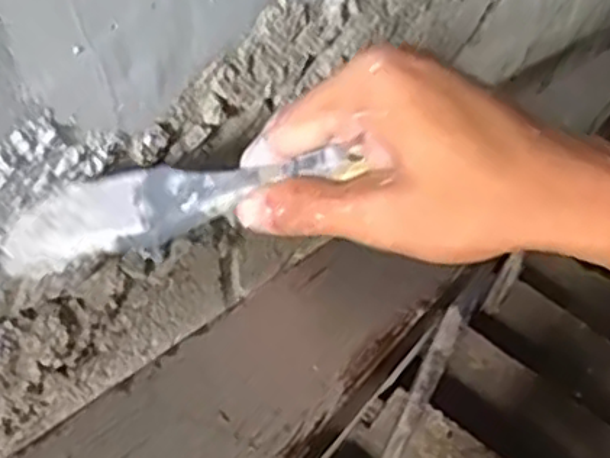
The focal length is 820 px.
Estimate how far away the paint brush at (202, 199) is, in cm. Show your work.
Opposite edges: (0, 248), (358, 145)
Actual size parallel to the image plane: about 15.0 cm
Size in pixels = sqrt((358 - 0)^2 + (248 - 145)^2) = 373 px
Depth = focal length * actual size / size in pixels = 820 * 15.0 / 373 = 33.0 cm
